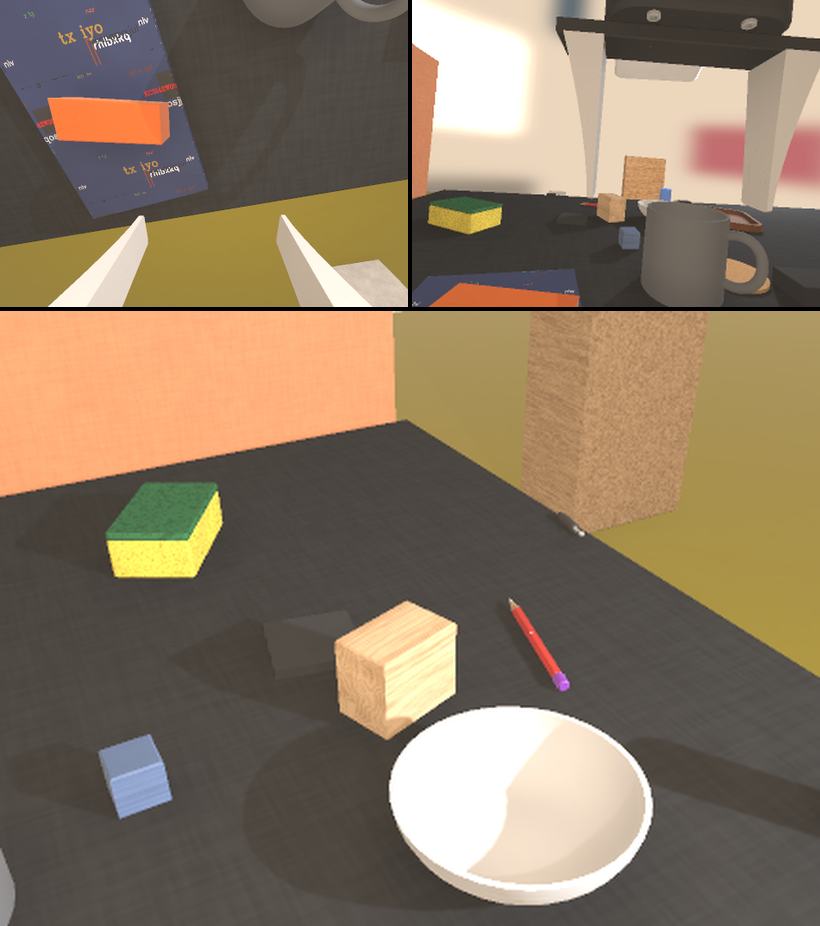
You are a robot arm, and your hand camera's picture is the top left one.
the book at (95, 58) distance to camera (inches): 7
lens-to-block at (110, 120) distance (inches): 7
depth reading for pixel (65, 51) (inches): 7
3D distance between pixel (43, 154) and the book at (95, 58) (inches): 5
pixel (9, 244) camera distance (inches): 11
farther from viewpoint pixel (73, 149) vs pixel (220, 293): pixel (220, 293)
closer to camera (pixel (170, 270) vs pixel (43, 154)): pixel (43, 154)
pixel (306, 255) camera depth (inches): 3
